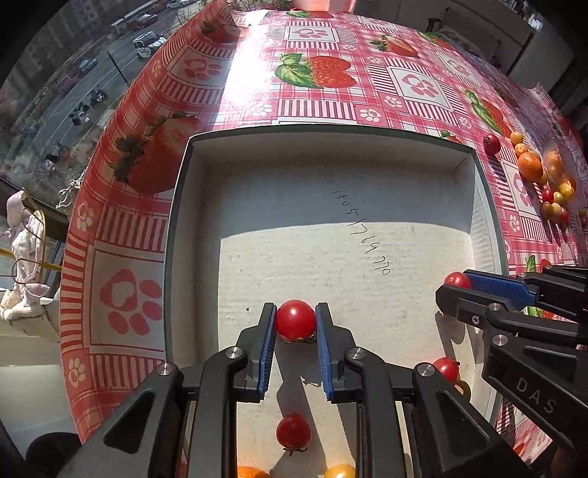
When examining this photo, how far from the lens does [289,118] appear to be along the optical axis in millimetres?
171

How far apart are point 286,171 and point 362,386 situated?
135 millimetres

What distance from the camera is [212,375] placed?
0.065 metres

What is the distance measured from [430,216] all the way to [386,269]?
56 mm

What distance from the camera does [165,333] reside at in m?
0.098

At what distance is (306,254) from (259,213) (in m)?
0.041

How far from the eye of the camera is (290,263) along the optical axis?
137mm

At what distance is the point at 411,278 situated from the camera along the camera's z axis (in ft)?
0.442

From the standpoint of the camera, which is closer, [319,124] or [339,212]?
[319,124]

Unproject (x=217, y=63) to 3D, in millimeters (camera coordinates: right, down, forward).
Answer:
(-94, -221, 187)

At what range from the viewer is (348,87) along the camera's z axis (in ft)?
0.597

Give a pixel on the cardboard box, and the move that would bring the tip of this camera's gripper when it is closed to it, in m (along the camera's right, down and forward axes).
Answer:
(175, 235), offset (-0.068, -0.044, -0.016)

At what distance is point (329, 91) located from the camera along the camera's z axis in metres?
0.180

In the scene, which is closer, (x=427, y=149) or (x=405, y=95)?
(x=427, y=149)

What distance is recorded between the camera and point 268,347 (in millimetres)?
87

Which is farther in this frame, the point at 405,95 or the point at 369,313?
the point at 405,95

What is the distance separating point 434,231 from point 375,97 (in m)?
0.145

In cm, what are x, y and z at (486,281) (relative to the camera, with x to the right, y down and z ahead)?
(11.7, 1.9, 10.2)
